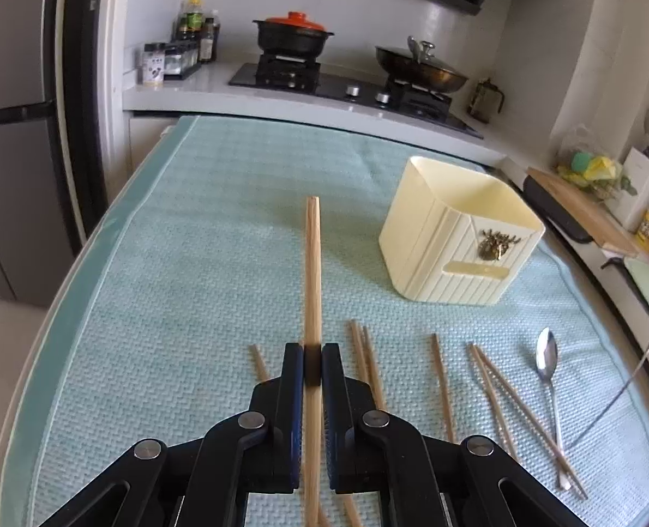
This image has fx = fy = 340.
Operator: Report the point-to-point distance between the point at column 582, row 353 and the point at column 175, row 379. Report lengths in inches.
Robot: 20.3 inches
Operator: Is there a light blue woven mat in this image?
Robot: yep
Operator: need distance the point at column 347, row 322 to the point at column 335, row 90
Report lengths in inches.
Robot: 30.3 inches
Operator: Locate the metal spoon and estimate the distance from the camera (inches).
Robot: column 547, row 359, 13.1 inches
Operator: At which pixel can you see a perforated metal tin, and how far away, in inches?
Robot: can't see any perforated metal tin
